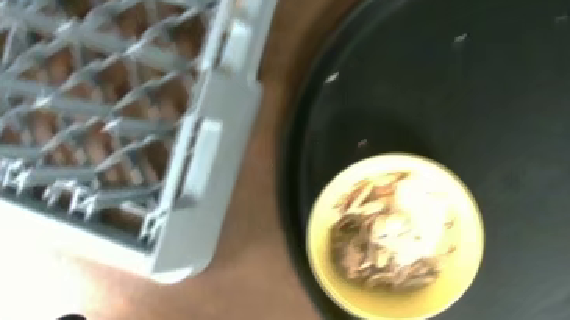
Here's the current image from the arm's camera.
**Question:** Guess how far the surface at 475,253 is from the lens.
**Answer:** 350 mm

**Question:** How far from the surface at 63,213 is the surface at 133,72?
**Answer:** 131 mm

**Question:** How far is the surface at 116,205 from me, looking through this camera?
**Answer:** 441 mm

**Question:** Camera-to-surface at 47,105 range?
**Answer:** 447 mm

